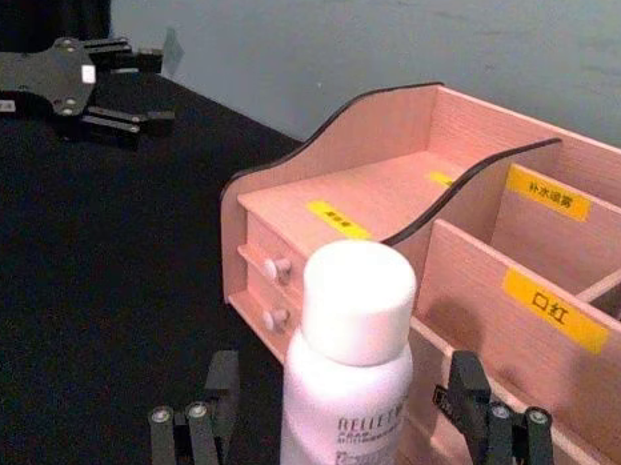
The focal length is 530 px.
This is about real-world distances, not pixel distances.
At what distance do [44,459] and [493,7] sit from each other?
433mm

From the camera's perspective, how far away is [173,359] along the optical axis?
32.8 cm

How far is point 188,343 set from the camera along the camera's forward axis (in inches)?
13.43

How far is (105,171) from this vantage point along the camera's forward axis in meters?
0.542

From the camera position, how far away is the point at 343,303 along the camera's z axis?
0.496ft

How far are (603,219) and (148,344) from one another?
0.273 meters

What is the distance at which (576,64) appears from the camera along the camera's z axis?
0.380 meters

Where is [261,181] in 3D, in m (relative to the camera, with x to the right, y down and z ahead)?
(-0.031, -0.033, 0.339)

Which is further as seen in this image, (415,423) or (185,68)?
(185,68)

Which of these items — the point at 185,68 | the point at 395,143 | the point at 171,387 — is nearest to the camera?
the point at 171,387

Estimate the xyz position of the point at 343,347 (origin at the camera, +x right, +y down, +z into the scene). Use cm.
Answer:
(1.0, 3.4, 15.8)

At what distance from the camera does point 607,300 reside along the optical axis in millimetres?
243

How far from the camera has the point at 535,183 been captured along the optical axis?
0.287m

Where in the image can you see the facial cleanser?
(347,376)

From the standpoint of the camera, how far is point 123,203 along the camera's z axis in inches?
19.18

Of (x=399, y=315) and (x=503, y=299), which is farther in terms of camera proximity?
(x=503, y=299)

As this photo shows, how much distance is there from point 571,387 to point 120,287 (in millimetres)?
296

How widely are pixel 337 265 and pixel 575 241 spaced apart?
176mm
